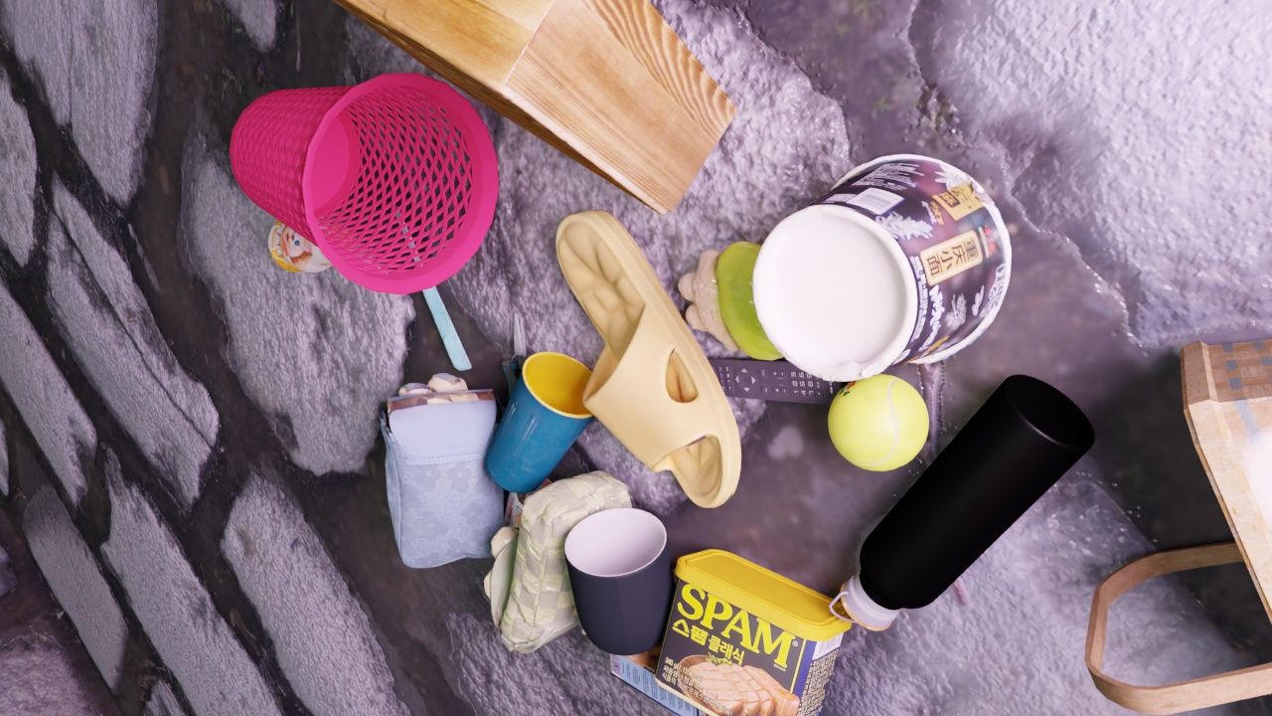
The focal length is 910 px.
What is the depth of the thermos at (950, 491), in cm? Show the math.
Edges: (843, 618), (1066, 395)
Physical size across the line of sight ≈ 21.0 cm
Size in the image = √((1066 − 843)² + (618 − 395)²) = 315 px
Depth = focal length × physical size ÷ size in the image = 910 × 21.0 ÷ 315 = 60.7 cm
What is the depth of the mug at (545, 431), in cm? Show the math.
Edges: (571, 357), (513, 493)
Physical size across the line of sight ≈ 13.4 cm
Size in the image = √((571 − 513)² + (493 − 357)²) = 148 px
Depth = focal length × physical size ÷ size in the image = 910 × 13.4 ÷ 148 = 82.4 cm
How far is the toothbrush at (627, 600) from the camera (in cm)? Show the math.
Edges: (570, 585), (672, 585)
Physical size across the line of sight ≈ 9.7 cm
Size in the image = 672 − 570 = 102 px
Depth = focal length × physical size ÷ size in the image = 910 × 9.7 ÷ 102 = 86.5 cm
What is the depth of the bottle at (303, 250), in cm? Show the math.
Edges: (271, 227), (332, 267)
Physical size across the line of sight ≈ 7.9 cm
Size in the image = √((332 − 271)² + (267 − 227)²) = 73 px
Depth = focal length × physical size ÷ size in the image = 910 × 7.9 ÷ 73 = 98.5 cm
